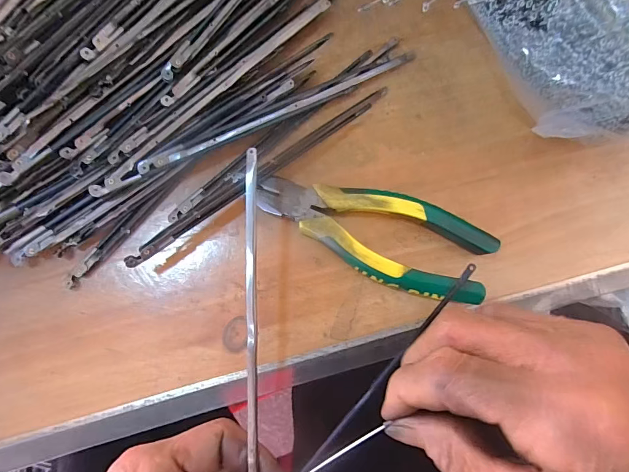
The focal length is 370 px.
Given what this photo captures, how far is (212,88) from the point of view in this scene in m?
0.226

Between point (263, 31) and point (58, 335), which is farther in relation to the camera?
point (263, 31)

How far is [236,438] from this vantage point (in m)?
0.186

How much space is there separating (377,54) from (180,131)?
0.139m

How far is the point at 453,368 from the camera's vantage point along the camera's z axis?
0.419ft

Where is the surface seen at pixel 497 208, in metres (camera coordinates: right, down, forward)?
(0.119, -0.018, 0.240)

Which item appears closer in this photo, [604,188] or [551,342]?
[551,342]

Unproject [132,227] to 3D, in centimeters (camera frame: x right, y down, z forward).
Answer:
(-11.0, -0.5, 22.5)

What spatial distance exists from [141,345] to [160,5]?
7.83 inches

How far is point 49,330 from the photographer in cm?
21.5

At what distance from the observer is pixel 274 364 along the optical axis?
218 mm

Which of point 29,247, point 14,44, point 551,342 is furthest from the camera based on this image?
point 29,247

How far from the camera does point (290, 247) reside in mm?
228

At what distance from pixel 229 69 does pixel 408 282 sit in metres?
0.168

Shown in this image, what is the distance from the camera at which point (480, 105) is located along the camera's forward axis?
0.825 ft

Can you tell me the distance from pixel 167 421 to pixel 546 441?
188mm

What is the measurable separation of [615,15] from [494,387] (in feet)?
0.632

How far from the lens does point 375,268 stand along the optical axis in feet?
0.704

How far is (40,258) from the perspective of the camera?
0.215m

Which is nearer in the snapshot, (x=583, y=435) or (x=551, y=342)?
(x=583, y=435)

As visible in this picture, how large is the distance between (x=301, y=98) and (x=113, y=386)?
205 millimetres

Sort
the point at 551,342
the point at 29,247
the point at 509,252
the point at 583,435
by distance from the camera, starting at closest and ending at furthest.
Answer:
the point at 583,435
the point at 551,342
the point at 29,247
the point at 509,252

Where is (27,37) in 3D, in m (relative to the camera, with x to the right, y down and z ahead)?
(-0.147, -0.102, 0.190)
